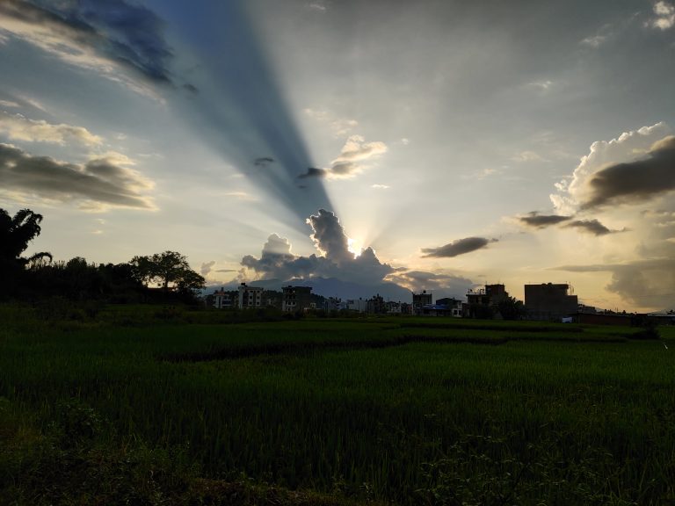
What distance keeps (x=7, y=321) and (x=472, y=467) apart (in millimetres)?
20259

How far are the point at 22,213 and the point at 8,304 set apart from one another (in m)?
19.3

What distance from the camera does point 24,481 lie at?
305 cm

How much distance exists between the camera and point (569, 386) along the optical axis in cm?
758

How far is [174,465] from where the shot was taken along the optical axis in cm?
336

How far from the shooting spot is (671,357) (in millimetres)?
13438

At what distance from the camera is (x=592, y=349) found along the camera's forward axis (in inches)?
627

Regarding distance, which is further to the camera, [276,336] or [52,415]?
[276,336]

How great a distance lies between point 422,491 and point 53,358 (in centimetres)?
904

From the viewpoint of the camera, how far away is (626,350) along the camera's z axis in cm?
1592

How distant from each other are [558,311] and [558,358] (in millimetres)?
65900

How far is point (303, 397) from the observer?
5797 mm

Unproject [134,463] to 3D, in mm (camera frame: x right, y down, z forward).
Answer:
(-1660, 1724, 3211)

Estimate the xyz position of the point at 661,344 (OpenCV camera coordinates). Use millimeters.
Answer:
(16772, 4756, 20297)

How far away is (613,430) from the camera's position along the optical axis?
15.2 feet

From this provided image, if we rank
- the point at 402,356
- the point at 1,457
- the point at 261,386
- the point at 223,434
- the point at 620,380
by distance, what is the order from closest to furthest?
the point at 1,457
the point at 223,434
the point at 261,386
the point at 620,380
the point at 402,356

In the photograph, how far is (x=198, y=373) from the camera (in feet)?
26.6

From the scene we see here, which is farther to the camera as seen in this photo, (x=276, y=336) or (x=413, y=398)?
(x=276, y=336)

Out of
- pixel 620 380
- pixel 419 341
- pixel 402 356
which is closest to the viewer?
pixel 620 380

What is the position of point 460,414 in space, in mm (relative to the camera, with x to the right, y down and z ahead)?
(1614, 2123, 5160)

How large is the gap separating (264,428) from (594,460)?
11.3 feet

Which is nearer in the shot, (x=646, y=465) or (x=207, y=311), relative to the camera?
(x=646, y=465)

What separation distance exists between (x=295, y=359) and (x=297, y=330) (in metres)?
7.82
